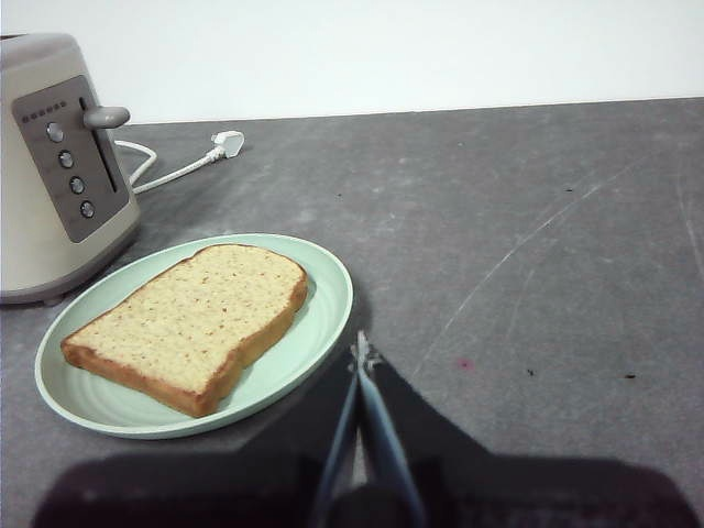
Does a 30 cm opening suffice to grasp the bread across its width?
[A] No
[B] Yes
B

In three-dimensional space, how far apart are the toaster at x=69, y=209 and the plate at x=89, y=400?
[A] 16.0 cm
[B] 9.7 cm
A

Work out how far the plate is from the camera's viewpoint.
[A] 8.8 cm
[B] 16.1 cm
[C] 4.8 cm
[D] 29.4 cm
D

